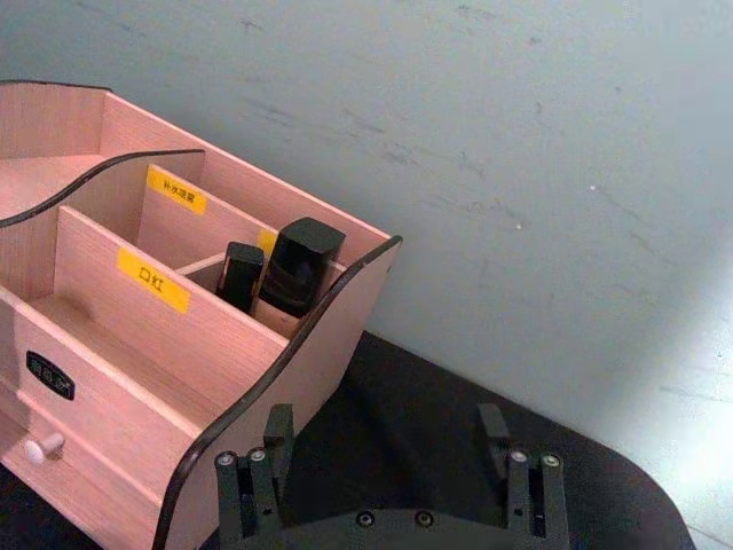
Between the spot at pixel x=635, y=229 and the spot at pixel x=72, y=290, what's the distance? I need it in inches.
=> 15.7
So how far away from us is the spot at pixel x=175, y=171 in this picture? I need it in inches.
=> 12.5
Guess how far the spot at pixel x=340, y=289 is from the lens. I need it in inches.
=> 8.8
